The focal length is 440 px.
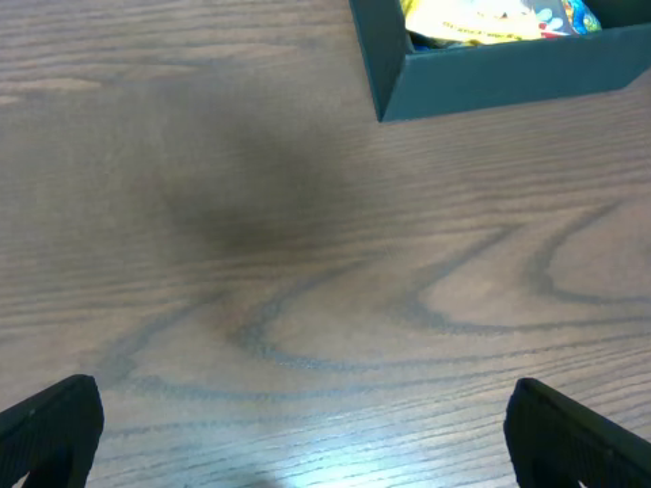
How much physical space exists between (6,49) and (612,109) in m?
0.486

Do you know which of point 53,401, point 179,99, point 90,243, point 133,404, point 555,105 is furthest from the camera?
point 555,105

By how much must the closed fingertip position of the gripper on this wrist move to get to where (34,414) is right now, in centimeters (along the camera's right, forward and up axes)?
(-4.4, -2.2, 0.4)

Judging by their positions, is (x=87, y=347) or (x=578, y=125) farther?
(x=578, y=125)

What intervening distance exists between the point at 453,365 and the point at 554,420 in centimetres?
23.0

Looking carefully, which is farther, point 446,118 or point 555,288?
point 446,118

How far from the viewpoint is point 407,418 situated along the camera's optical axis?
288 millimetres

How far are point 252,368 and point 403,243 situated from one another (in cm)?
13.6

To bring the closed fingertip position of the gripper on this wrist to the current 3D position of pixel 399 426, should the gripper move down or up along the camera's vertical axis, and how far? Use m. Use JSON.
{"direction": "down", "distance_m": 0.084}

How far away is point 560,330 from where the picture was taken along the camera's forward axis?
31.1cm

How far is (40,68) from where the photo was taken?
0.332 meters

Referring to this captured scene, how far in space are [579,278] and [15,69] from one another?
0.454m

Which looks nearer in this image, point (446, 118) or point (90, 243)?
point (90, 243)

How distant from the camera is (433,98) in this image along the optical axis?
1.047ft

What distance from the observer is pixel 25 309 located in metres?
0.285

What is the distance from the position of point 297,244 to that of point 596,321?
0.704 ft

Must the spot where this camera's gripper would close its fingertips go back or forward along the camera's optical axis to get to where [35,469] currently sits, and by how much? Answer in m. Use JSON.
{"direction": "back", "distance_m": 0.019}

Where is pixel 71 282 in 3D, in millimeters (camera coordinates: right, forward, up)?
(-175, 292, -27)

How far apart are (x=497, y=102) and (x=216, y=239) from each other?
0.236 meters

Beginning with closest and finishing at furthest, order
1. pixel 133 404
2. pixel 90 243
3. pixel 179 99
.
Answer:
pixel 133 404 < pixel 90 243 < pixel 179 99

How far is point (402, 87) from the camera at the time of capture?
296mm

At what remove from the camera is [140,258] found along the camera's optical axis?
0.300 metres

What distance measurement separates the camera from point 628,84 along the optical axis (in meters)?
0.357

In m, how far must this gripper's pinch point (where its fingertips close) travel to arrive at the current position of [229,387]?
0.206

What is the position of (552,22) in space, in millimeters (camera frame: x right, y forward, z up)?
(152, 303, 149)

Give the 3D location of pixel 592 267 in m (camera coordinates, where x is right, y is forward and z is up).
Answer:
(0.191, 0.325, -0.017)

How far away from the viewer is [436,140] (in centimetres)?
34.2
